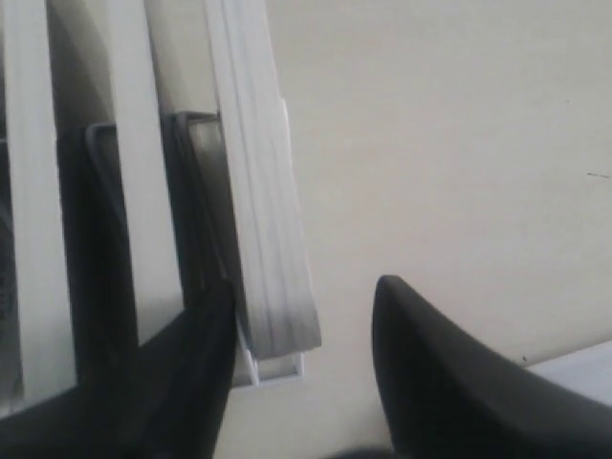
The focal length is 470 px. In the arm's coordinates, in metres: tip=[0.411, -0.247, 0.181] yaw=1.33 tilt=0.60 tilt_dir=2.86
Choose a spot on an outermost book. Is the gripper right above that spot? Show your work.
Outermost book: pixel (263, 230)
Where the gripper would land: (310, 333)
Error right in the picture: about -0.012 m
Error up in the picture: about 0.024 m
Picture right, in the arm's axes = (cos(yaw), sin(yaw)) = (cos(1.33), sin(1.33)) = (0.238, 0.971)
Picture up, in the arm's axes = (-sin(yaw), cos(yaw)) = (-0.971, 0.238)
Move = error right * picture right + error up * picture up = -0.012 * (0.238, 0.971) + 0.024 * (-0.971, 0.238) = (-0.026, -0.006) m
Goal = tip + move = (0.411, -0.247) + (-0.026, -0.006) = (0.385, -0.253) m
Length of the move = sqrt((-0.026)^2 + (-0.006)^2) = 0.027 m
Lined up (within 0.02 m)? 0.027 >= 0.02, so no
